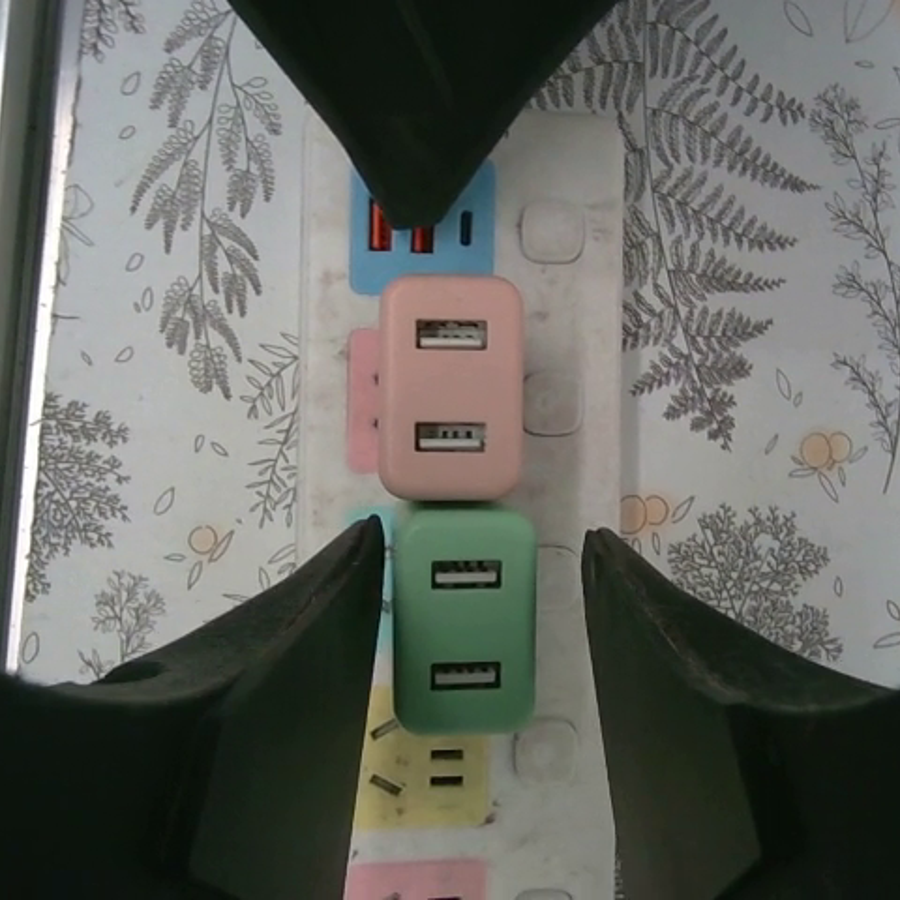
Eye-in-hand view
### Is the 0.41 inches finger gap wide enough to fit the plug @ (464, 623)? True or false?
False.

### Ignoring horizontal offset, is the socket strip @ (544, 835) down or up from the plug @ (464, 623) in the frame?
down

